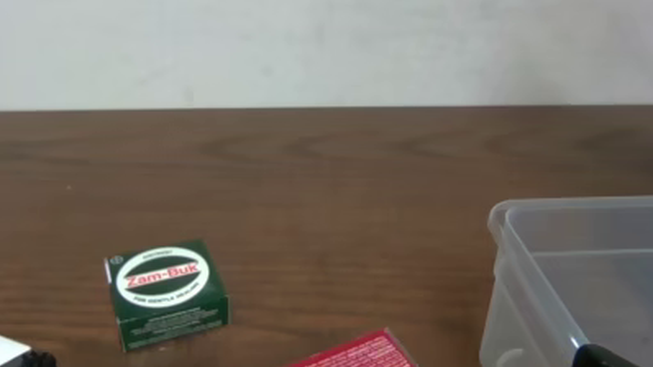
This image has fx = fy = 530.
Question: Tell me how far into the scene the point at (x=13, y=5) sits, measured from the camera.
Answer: about 53 cm

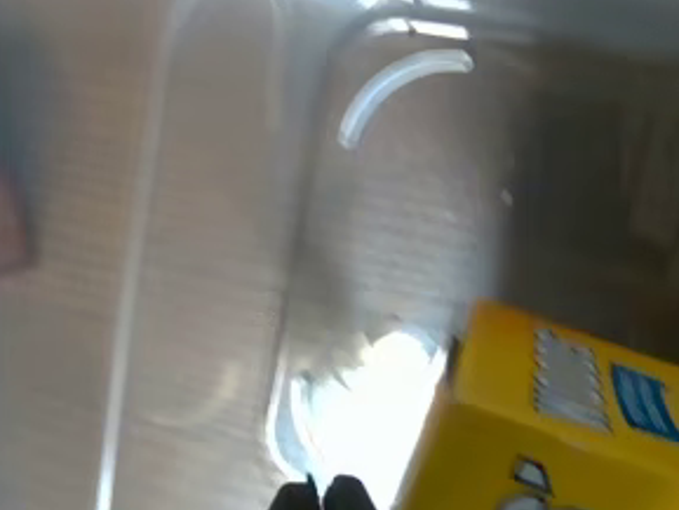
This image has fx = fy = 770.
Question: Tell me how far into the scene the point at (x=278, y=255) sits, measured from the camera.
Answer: about 17 cm

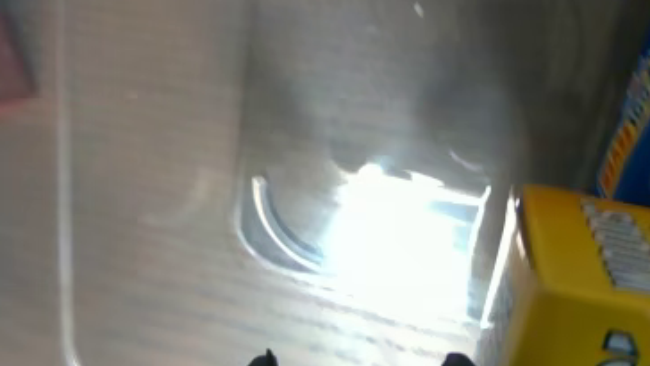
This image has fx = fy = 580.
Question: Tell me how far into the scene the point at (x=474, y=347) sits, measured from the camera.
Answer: about 16 cm

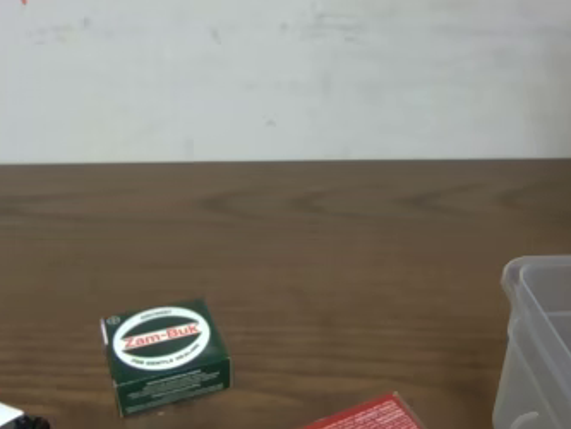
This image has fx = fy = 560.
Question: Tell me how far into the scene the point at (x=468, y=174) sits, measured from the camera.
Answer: about 60 cm

